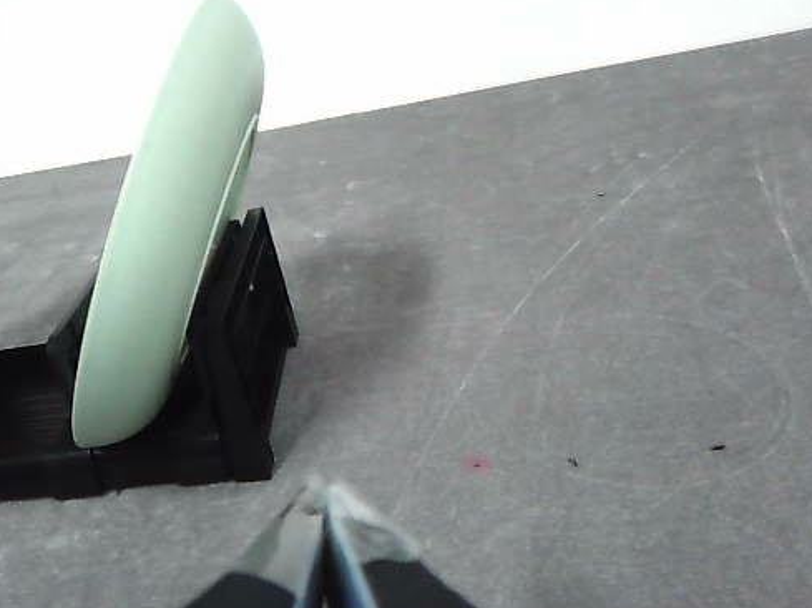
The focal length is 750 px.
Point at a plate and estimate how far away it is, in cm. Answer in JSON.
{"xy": [186, 173], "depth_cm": 24.0}
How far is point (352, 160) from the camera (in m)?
0.639
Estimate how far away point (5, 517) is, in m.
0.343
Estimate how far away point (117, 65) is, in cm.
75.1
